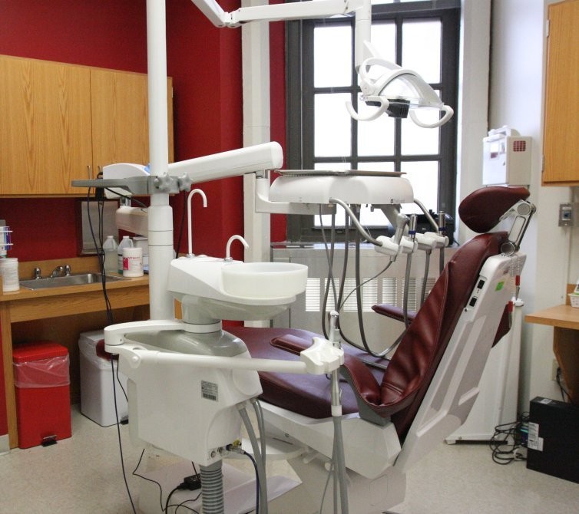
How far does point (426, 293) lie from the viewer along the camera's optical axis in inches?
129

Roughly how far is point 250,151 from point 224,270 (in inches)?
15.1

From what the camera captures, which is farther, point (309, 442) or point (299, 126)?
point (299, 126)

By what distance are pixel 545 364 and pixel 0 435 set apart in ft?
9.03

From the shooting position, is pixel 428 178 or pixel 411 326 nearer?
pixel 411 326

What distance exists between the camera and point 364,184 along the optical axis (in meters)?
1.72

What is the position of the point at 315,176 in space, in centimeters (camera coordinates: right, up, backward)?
(8, 25, -175)

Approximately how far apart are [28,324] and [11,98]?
1278mm

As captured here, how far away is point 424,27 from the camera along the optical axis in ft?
11.6

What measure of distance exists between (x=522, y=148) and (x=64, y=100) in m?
2.44

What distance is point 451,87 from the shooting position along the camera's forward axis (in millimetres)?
3525

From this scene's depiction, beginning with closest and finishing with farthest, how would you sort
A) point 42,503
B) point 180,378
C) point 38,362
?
point 180,378, point 42,503, point 38,362

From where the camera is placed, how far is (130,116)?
3.37 metres

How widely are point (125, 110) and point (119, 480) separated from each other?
6.73ft

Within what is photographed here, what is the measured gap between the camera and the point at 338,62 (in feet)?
11.9

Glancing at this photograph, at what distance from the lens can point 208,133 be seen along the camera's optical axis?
3.51 metres

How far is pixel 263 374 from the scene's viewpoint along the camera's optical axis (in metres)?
1.87

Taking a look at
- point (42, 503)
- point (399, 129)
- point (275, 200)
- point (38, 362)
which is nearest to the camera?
point (275, 200)

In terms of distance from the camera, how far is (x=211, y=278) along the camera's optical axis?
141cm

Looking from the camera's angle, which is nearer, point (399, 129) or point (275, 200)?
point (275, 200)

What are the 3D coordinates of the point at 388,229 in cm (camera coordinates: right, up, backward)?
(59, 16, -334)

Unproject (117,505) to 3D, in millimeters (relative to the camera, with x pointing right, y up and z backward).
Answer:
(-721, -1039, -2355)

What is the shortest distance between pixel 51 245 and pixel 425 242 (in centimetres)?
244
